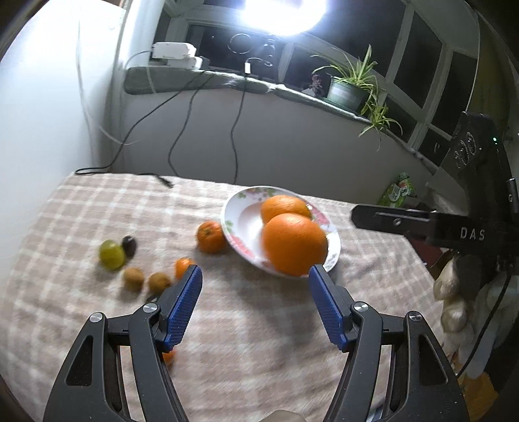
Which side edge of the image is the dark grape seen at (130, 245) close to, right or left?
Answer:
left
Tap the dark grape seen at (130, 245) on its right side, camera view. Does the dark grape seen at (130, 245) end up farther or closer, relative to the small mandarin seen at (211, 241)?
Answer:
farther
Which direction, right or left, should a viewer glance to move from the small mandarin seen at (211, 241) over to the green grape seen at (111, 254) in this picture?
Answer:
left
